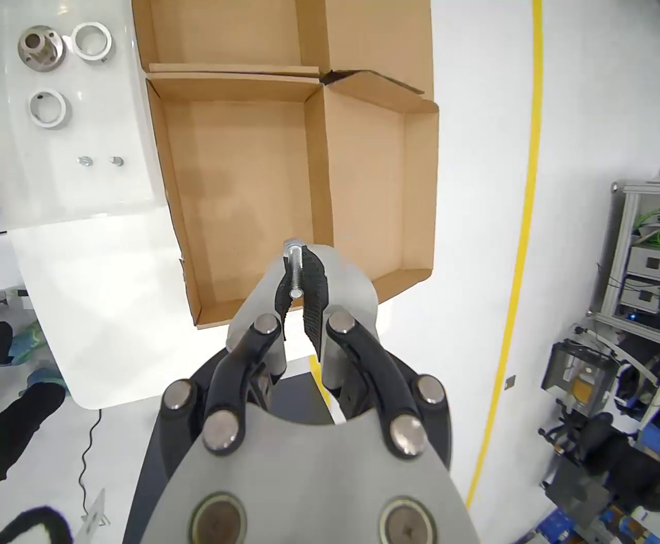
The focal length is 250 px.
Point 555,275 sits 183.7 cm from the camera.
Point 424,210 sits 49.6 cm from the camera.
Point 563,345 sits 204.1 cm from the camera.
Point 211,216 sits 38.1 cm from the camera.
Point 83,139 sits 31.2 cm from the camera.
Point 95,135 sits 31.4 cm from the camera.
